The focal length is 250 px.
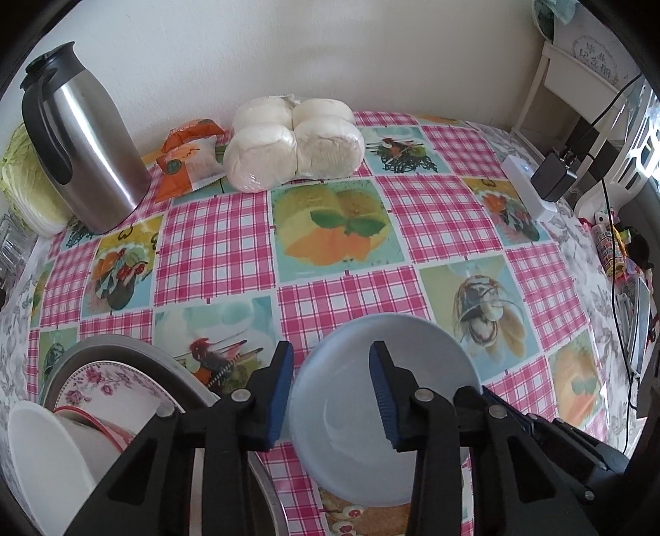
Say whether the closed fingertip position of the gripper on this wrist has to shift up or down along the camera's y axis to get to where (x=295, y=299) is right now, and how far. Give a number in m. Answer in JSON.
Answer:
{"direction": "up", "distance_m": 0.021}

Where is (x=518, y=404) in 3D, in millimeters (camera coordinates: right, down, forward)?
(173, 111, 163)

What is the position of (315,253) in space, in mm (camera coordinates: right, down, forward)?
(-12, -27, 224)

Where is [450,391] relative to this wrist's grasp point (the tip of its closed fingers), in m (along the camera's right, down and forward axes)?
(0.076, 0.033, 0.004)

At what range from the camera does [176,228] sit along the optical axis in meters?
0.233

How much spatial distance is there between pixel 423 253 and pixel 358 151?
0.122 m

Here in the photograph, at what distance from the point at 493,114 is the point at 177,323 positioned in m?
0.701

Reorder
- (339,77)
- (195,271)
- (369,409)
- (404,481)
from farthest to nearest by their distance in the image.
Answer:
(339,77) → (195,271) → (369,409) → (404,481)

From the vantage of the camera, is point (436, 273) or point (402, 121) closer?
point (436, 273)

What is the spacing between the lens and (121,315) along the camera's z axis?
18.9 cm

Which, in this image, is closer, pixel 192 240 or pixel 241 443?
pixel 241 443

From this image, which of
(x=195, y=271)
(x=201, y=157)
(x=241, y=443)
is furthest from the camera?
(x=201, y=157)

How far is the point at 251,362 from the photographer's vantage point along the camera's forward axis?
0.181 meters

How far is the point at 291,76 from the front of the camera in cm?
30.4

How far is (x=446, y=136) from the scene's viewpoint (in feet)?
1.089

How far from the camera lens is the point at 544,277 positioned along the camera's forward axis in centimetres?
22.3

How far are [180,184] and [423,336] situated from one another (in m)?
0.279

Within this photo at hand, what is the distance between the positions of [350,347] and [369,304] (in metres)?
0.066

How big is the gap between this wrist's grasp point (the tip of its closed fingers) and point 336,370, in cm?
2.6

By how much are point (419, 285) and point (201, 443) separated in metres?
0.200

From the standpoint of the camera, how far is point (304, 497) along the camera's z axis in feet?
0.444

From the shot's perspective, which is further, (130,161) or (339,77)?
(339,77)

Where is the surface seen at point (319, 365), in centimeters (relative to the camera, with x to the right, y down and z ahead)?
(-0.5, 4.7, 14.0)

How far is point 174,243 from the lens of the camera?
0.737 ft

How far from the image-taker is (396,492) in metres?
0.101

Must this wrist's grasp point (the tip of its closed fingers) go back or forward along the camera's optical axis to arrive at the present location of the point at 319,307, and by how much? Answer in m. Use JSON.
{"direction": "forward", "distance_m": 0.072}

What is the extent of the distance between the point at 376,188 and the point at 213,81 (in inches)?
12.49
